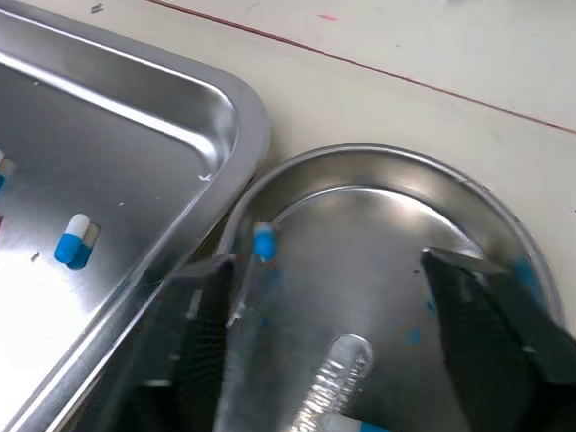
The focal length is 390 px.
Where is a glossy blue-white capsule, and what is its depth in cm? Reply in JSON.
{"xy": [69, 243], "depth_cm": 15.4}
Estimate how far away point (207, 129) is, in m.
0.181
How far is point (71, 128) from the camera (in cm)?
19.8
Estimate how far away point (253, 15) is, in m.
0.236
